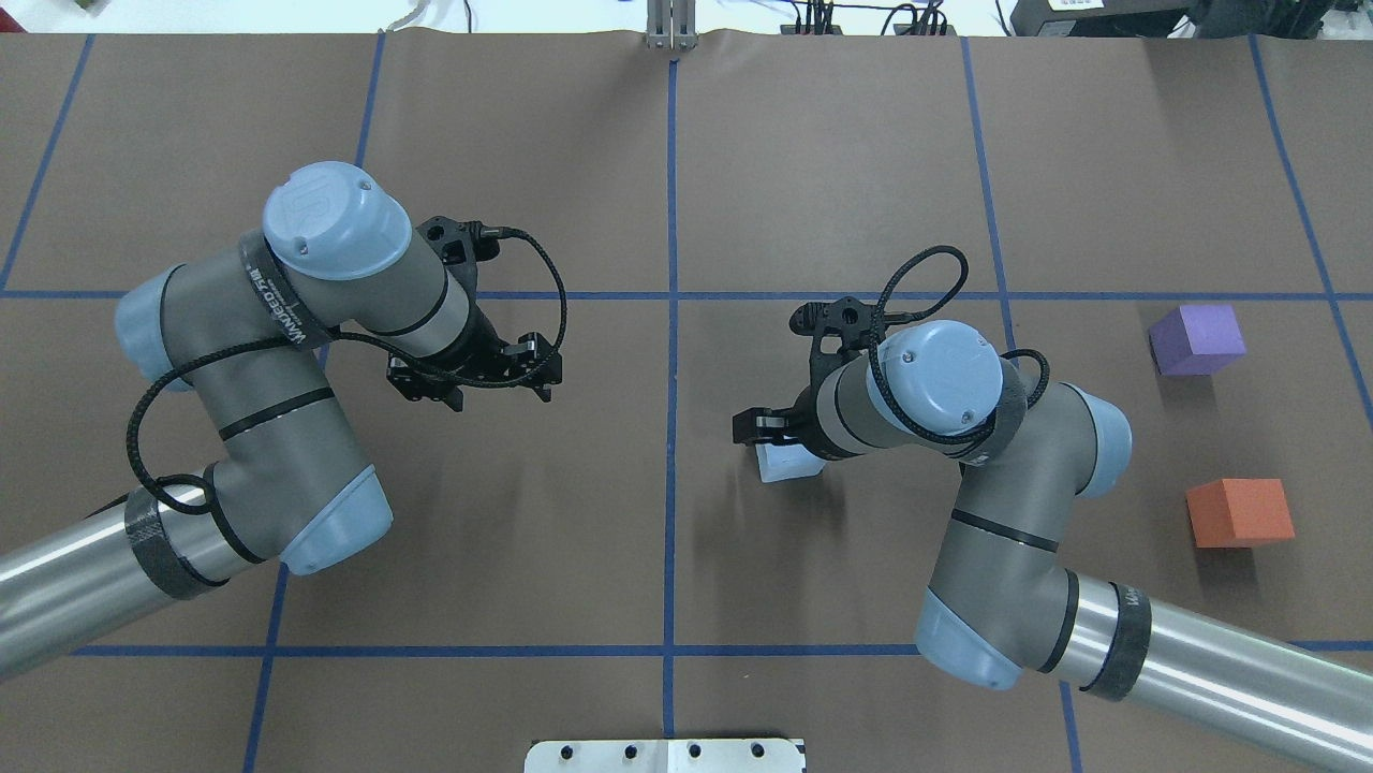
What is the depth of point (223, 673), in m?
0.740
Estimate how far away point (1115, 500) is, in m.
0.818
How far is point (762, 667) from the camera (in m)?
0.757
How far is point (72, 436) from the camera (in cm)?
82.4
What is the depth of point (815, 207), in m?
0.943
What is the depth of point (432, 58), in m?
1.017
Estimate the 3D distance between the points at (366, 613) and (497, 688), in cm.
15.7
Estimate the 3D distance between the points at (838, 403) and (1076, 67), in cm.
75.5
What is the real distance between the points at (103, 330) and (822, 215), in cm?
85.9
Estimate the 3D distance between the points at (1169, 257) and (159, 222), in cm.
125.2
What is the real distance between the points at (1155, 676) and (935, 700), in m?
0.288
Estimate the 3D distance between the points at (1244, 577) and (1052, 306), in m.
0.350
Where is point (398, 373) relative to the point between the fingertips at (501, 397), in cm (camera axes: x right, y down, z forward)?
-6.9, -2.3, -8.9
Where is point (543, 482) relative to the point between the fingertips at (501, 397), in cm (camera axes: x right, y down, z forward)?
3.0, 9.3, 6.3
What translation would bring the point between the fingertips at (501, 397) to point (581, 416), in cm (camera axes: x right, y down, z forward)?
6.7, 2.2, 9.4
